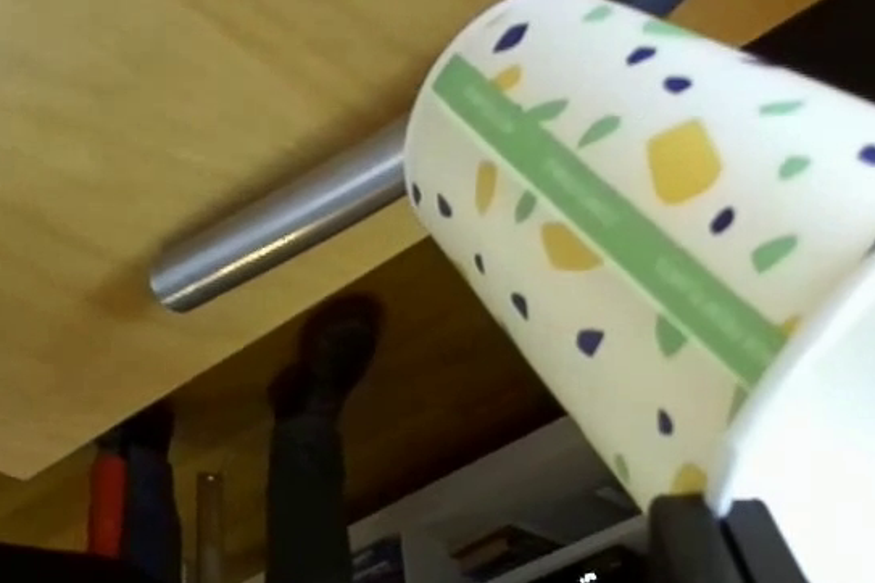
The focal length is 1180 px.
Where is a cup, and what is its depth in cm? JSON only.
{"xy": [798, 293], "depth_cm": 15.1}
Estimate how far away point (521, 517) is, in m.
1.915
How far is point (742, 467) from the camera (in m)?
0.154
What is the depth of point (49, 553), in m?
0.677
